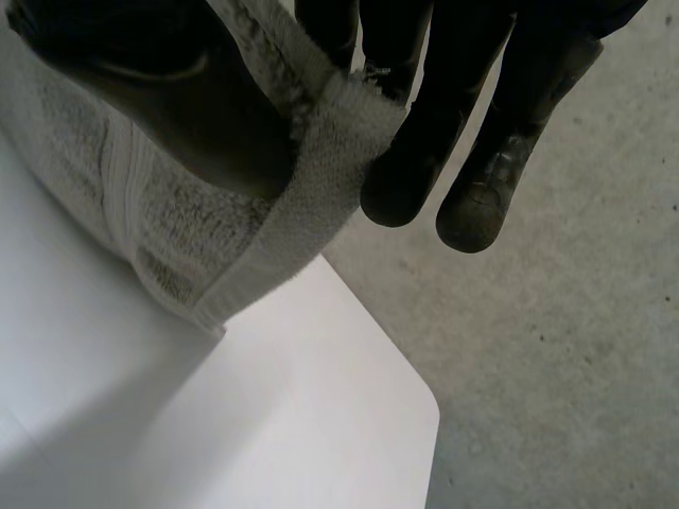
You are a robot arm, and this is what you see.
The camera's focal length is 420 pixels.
How far back from the lens is the surface at [421, 371]? A rough figure will do. Say it as you would aloud.
Answer: seventy-five centimetres
Camera distance of the surface at [592, 267]? A rough figure will do. Say it as you would aloud.
Answer: sixty-two centimetres
Judging from the image, how far is the surface at [77, 374] from the surface at [421, 371]? A rough figure will do. Say it as you would aloud.
Answer: fifty-eight centimetres
Which sits further from the lens, the surface at [649, 391] or the surface at [77, 374]?
Answer: the surface at [649, 391]
Can you estimate how far the surface at [351, 391] is from the surface at [400, 354]? A rough figure will do. Say it as you would aloud.
Answer: twenty-two centimetres
How much distance separates the camera from the surface at [400, 354]? A rough figure will do. Say it as you would aloud.
Answer: seventy-five centimetres
Can you tell if the surface at [351, 391] is more than 100 centimetres away from the camera?
Answer: no
